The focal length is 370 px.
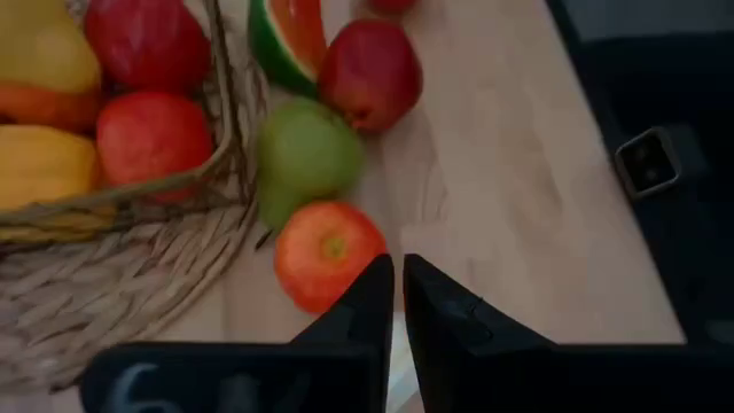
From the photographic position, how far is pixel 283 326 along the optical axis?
0.864 ft

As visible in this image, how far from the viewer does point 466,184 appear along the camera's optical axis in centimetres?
30.7

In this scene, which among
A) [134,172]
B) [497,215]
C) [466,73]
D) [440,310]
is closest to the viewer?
[440,310]

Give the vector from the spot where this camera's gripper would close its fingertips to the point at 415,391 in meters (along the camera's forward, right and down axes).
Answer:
(0.115, 0.018, 0.091)

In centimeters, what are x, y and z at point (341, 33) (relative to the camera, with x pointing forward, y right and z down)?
(27.4, -2.1, -13.0)

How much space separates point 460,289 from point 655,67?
0.409 m

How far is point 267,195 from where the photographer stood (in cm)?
25.8

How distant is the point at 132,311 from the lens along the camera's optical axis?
25.6 cm

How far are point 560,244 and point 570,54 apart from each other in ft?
0.636

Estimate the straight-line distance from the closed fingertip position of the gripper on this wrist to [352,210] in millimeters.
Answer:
129

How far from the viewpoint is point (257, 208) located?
0.286 metres

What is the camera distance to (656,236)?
0.985 feet

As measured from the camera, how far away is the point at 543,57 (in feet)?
1.159

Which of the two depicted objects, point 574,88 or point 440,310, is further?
point 574,88

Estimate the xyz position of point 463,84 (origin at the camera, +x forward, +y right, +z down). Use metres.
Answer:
(0.339, 0.086, -0.115)

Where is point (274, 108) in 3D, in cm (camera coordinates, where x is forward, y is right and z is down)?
(31.6, -8.1, -8.6)

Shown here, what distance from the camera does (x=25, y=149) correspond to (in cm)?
21.2

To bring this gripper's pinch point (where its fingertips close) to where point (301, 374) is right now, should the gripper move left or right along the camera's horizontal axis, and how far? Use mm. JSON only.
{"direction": "left", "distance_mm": 16}

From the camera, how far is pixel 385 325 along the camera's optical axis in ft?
0.226

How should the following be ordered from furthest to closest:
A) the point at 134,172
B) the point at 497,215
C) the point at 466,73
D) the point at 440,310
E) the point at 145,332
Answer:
1. the point at 466,73
2. the point at 497,215
3. the point at 145,332
4. the point at 134,172
5. the point at 440,310

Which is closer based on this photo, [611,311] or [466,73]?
[611,311]

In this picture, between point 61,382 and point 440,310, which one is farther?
point 61,382

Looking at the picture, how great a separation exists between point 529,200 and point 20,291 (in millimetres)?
384

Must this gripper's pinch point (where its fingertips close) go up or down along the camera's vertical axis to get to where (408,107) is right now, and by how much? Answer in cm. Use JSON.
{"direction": "up", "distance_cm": 9.7}

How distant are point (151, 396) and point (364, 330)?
0.035 metres

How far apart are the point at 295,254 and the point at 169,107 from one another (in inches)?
4.85

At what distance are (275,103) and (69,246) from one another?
18.8cm
